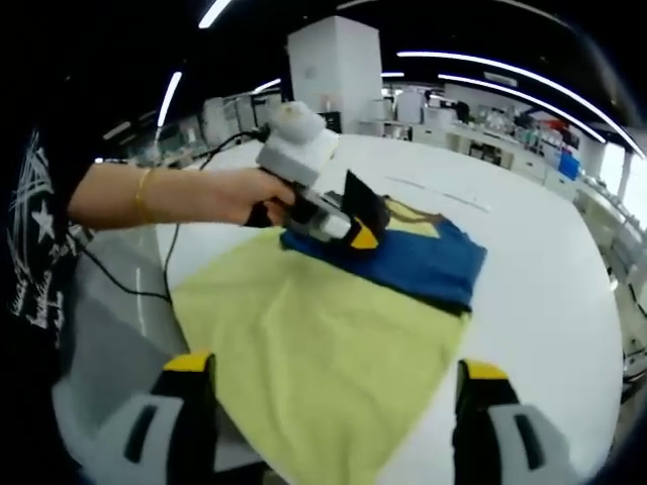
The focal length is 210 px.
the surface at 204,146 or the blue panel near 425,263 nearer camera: blue panel near 425,263
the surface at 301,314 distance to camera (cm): 23.8
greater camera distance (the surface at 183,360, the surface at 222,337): surface at 222,337
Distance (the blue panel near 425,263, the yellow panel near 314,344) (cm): 18.1
